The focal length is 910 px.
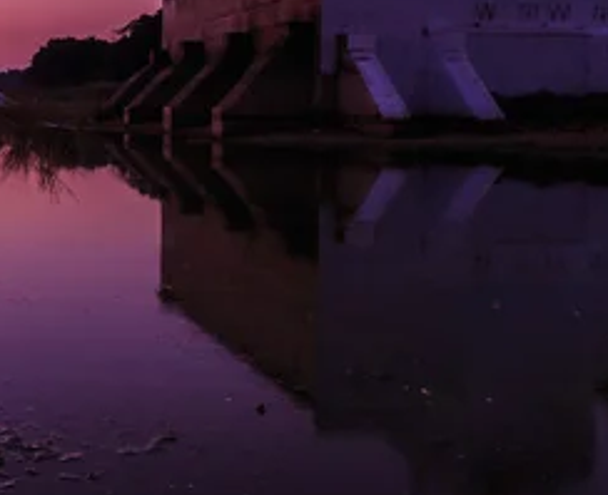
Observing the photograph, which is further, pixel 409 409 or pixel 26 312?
pixel 26 312

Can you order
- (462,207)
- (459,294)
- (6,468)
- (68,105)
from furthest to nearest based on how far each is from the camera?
(68,105) > (462,207) > (459,294) > (6,468)

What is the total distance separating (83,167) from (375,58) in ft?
34.1

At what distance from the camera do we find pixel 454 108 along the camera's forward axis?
25.5 metres

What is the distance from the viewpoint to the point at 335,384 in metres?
5.69

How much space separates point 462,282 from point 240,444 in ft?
14.2

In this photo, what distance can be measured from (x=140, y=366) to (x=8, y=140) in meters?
21.6

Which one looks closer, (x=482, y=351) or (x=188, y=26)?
(x=482, y=351)

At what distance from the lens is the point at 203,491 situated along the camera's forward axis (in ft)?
13.5

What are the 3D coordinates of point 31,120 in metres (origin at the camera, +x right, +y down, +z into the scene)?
(-10.66, -4.91, 34.41)

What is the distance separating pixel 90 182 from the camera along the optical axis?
16199 millimetres

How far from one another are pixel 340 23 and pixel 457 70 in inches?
142

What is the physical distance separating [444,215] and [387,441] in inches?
307

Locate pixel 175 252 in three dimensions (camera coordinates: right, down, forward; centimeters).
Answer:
(-139, 5, 983)

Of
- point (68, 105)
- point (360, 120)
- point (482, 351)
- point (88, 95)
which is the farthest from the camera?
point (88, 95)

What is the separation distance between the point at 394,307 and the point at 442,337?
0.84m

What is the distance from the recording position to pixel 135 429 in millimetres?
4829

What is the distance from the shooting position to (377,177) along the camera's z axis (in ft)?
54.7

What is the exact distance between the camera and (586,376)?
6055 mm

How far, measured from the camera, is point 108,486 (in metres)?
4.13

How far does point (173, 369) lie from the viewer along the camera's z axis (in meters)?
5.86

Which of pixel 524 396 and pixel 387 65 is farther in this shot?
pixel 387 65

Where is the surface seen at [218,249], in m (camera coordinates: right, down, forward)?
(-0.94, 0.01, 9.97)
